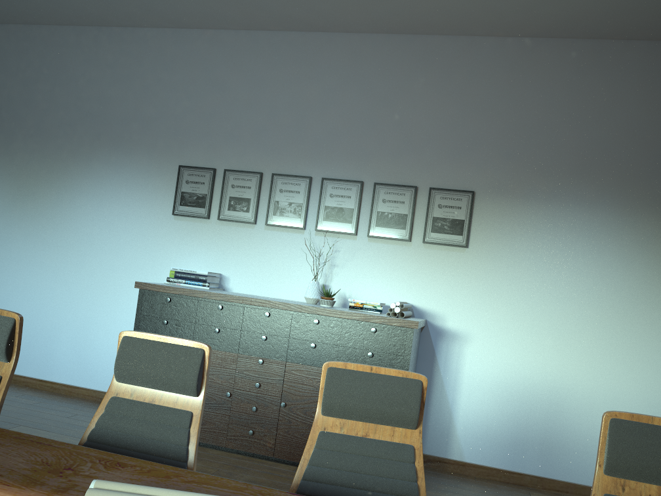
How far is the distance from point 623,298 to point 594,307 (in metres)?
0.23

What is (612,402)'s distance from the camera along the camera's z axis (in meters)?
4.57

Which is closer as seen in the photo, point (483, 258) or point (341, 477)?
point (341, 477)

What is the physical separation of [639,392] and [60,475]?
14.4ft

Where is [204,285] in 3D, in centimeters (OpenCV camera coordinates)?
(-111, 33, 513)

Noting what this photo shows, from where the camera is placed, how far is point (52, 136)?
6030mm

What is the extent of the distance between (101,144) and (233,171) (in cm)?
147

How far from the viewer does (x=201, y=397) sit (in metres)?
2.18

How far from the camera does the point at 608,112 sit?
480cm

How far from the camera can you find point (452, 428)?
190 inches

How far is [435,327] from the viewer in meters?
4.95

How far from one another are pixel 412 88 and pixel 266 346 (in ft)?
8.48

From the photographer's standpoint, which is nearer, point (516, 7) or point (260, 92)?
point (516, 7)

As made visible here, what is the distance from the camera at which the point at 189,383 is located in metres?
2.16

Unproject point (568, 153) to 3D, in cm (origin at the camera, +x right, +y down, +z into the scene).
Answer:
(196, -78, 484)

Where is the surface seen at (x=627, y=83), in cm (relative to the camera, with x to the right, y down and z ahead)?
(242, -133, 479)

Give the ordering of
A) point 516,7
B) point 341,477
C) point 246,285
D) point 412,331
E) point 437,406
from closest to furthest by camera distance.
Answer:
point 341,477 < point 412,331 < point 516,7 < point 437,406 < point 246,285

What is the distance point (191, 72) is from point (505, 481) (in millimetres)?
4668

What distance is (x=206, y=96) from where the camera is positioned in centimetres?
566

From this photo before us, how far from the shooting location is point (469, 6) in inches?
182

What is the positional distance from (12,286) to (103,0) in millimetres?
2955

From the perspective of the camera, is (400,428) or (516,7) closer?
(400,428)

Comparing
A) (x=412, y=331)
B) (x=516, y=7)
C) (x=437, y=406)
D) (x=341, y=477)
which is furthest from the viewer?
(x=437, y=406)
